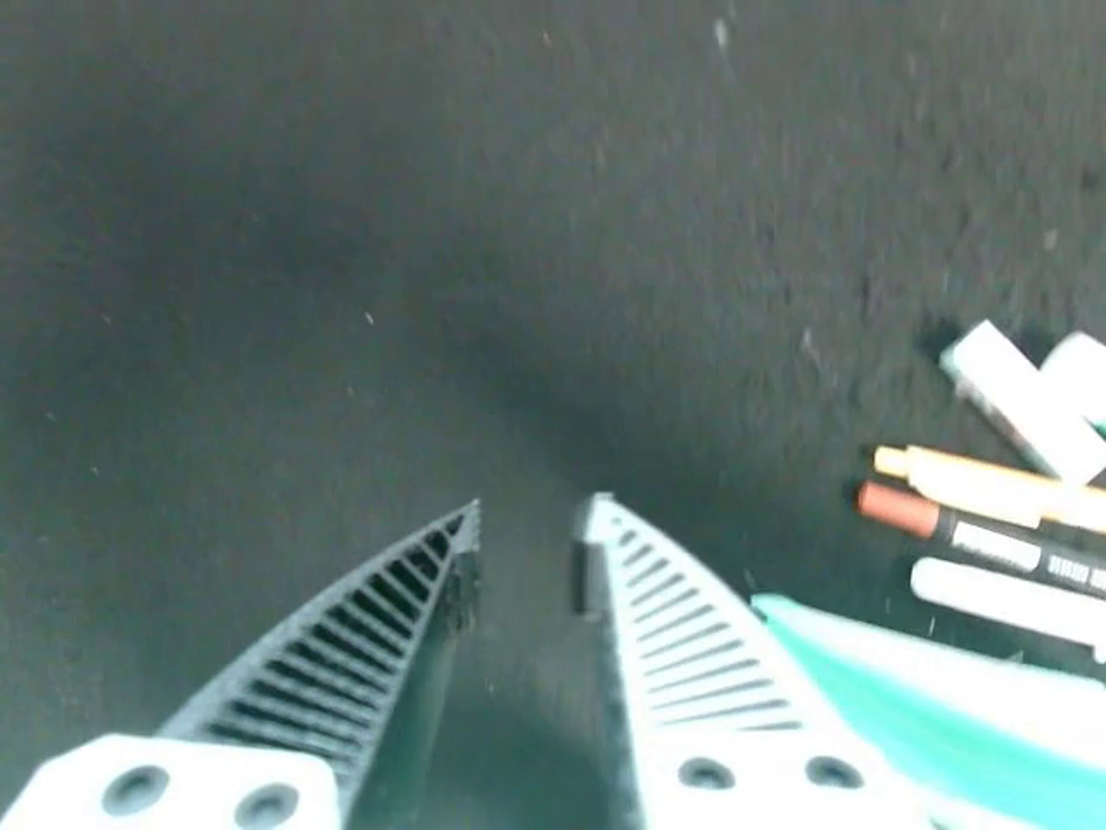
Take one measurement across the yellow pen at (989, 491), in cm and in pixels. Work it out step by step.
True span ≈ 1.8 cm
Edges: (984, 515), (996, 465)
Apparent span = sqrt((996 - 984)^2 + (515 - 465)^2) = 51 px
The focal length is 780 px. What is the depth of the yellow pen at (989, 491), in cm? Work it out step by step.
Depth = focal length * true span / apparent span = 780 * 1.8 / 51 = 27.5 cm
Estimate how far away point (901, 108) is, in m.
0.29
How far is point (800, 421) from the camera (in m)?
0.28
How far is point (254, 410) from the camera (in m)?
0.30
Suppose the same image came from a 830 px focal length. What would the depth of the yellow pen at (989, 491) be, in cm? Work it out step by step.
Depth = focal length * true span / apparent span = 830 * 1.8 / 51 = 29.3 cm
